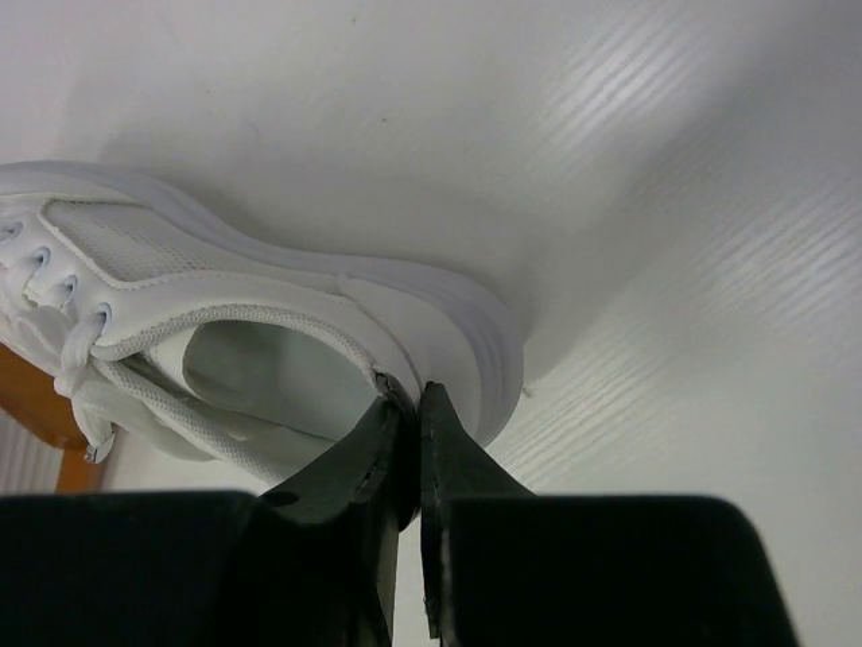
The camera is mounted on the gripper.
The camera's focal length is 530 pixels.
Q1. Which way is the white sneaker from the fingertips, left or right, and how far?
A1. 0.07 m left

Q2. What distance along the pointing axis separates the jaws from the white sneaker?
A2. 0.03 m

